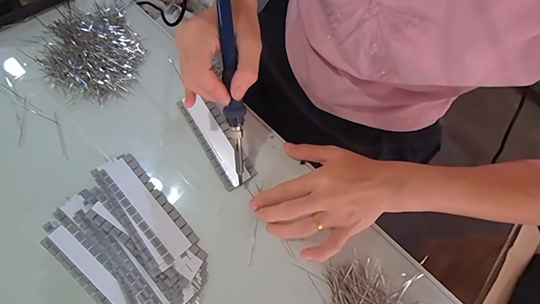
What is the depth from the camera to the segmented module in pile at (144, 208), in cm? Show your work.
Edge pixels: (108, 161), (185, 251)
Real size parallel to the image plane: about 12.7 cm
Apparent size = sqrt((185 - 108)^2 + (251 - 161)^2) = 118 px
Focal length: about 320 px
Distance = focal length * real size / apparent size = 320 * 12.7 / 118 = 34.4 cm
